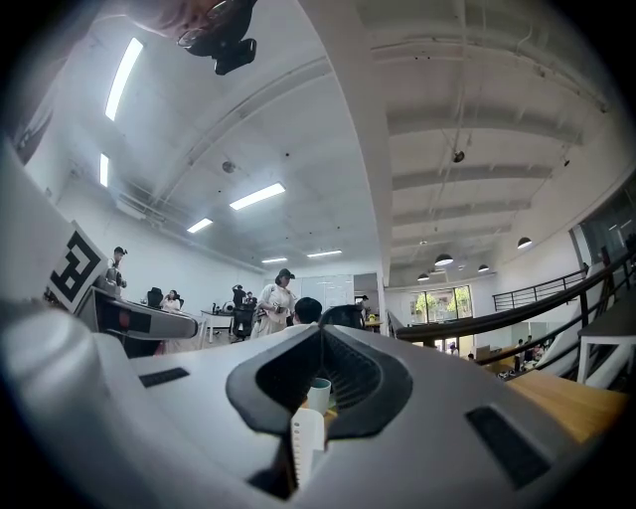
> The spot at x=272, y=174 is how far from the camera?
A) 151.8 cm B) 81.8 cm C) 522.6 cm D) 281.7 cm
D
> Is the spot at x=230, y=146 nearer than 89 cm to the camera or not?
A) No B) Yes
A
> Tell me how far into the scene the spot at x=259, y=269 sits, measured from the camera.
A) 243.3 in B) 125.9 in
A
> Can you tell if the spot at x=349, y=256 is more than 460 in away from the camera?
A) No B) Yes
A
